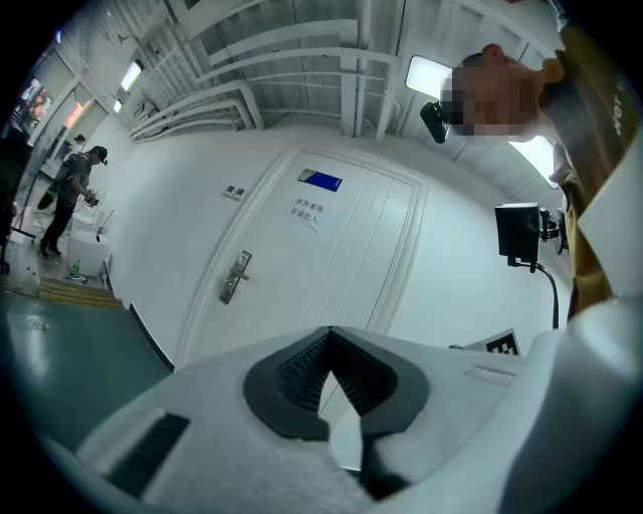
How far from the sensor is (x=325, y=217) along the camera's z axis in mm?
891

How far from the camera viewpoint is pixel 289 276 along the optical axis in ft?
2.665

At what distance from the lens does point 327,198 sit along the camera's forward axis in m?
0.924

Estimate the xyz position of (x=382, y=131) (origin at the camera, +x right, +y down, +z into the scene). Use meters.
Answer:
(0.448, -0.957, 0.930)

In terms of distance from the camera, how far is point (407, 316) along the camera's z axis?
0.709 m

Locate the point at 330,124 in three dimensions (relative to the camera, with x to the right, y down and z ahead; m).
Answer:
(0.056, -1.207, 1.148)

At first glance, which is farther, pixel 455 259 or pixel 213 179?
pixel 213 179

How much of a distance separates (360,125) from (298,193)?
0.755m

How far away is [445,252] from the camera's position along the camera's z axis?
782 millimetres

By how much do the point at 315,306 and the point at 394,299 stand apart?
0.413 meters

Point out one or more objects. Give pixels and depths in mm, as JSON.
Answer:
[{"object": "lock plate", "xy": [235, 278], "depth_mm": 823}, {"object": "blue sign", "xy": [322, 182], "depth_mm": 962}]

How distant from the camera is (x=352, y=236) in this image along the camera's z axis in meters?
0.847

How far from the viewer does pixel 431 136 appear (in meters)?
0.926

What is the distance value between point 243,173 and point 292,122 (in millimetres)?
747

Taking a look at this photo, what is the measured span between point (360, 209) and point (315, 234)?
0.312 meters

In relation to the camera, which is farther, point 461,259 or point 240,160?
point 240,160

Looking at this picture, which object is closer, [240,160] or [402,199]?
[402,199]

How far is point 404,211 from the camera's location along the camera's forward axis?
2.850ft
